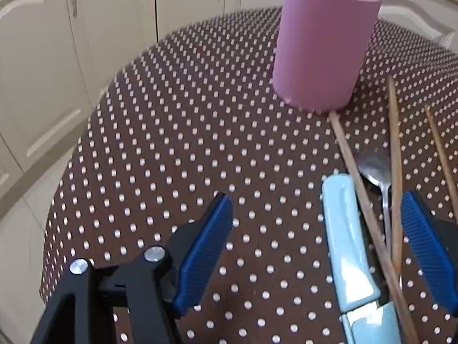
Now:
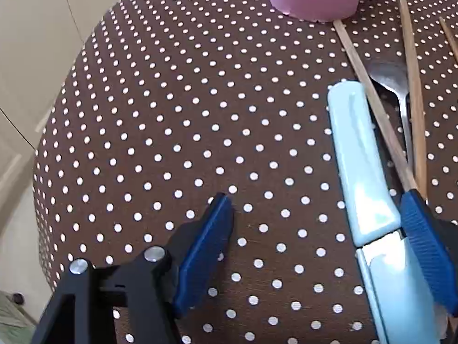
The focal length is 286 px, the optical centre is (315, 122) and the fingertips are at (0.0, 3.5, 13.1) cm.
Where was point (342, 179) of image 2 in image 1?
[331, 257]
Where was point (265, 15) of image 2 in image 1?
[268, 101]
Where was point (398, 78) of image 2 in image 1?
[383, 169]
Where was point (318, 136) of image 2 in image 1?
[312, 221]
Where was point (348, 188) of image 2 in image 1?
[336, 264]
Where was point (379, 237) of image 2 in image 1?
[361, 305]
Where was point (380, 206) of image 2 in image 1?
[362, 279]
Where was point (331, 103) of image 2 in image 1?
[324, 192]
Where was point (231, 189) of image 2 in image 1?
[239, 261]
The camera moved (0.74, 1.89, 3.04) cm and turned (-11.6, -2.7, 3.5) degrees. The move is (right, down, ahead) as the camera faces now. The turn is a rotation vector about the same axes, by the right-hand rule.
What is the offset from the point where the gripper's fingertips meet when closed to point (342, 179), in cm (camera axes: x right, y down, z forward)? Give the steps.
Same point in image 1: (331, 257)
Lens distortion: too large to triangulate
Depth ≈ 13.1 cm
Right of the camera = (x - centre x) × depth / focal length = (342 - 315) × 13.1 / 286 = 1.2 cm
Down from the camera = (y - centre y) × depth / focal length = (179 - 122) × 13.1 / 286 = 2.6 cm
From the fingertips = (right, down, depth) - fingertips = (1.2, 2.6, 13.1) - (0.0, 3.5, 13.1) = (1.2, -0.9, 0.0) cm
Between the fingers? yes
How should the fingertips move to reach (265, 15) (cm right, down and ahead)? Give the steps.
Same point in image 1: (268, 101)
Lens distortion: too large to triangulate
Depth ≈ 21.4 cm
Right of the camera ≈ -4.0 cm
Down from the camera ≈ -8.5 cm
From the fingertips = (right, down, depth) - fingertips = (-4.0, -8.5, 21.4) - (0.0, 3.5, 13.1) = (-4.0, -12.0, 8.3) cm
Between the fingers? no
